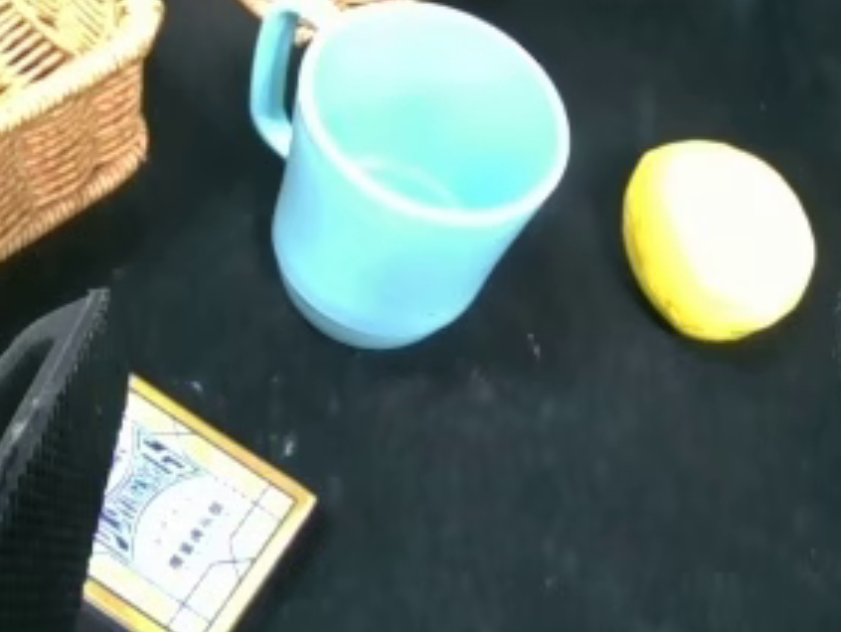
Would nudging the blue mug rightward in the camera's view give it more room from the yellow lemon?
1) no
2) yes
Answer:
1) no
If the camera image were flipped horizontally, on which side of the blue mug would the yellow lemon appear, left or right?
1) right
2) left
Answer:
2) left
